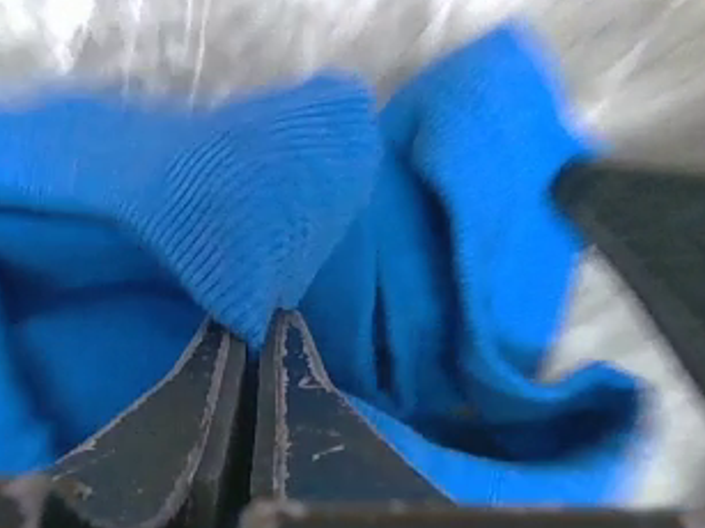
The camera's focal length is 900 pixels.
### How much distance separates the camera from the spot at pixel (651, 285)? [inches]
8.2

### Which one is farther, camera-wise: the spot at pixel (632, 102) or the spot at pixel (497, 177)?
spot at pixel (632, 102)

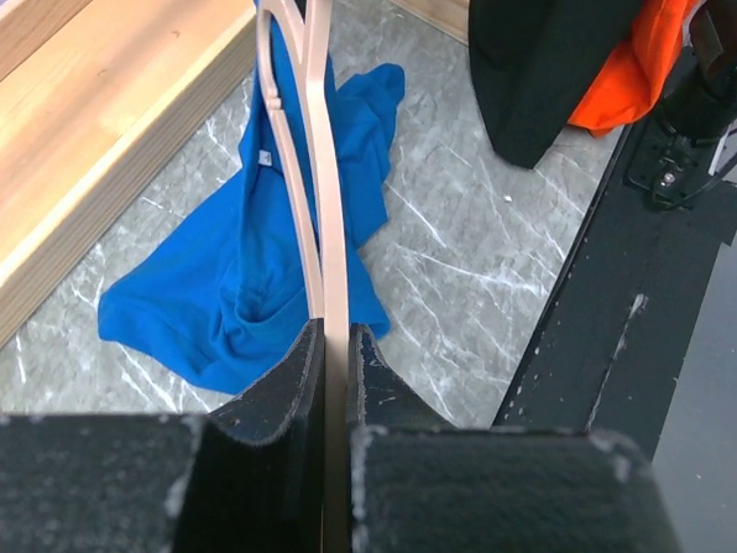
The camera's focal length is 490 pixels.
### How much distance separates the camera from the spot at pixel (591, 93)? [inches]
18.0

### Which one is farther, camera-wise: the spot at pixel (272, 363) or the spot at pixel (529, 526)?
spot at pixel (272, 363)

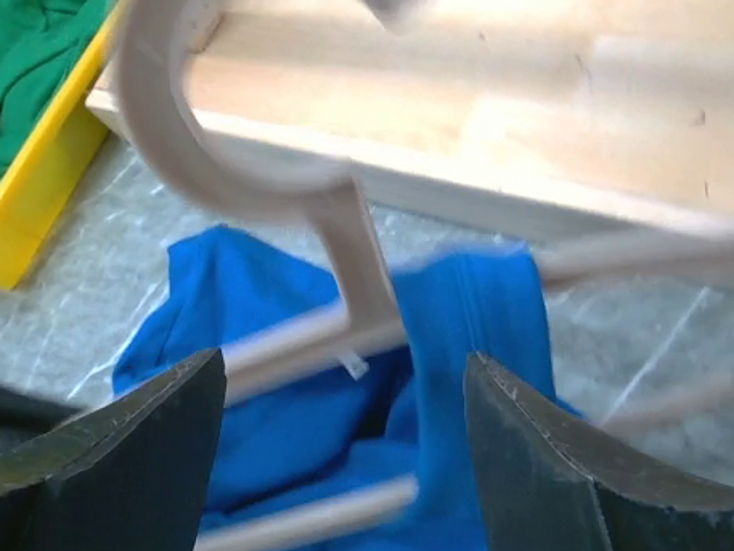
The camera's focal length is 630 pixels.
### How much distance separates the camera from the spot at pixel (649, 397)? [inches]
12.9

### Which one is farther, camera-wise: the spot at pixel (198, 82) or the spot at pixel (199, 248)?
spot at pixel (198, 82)

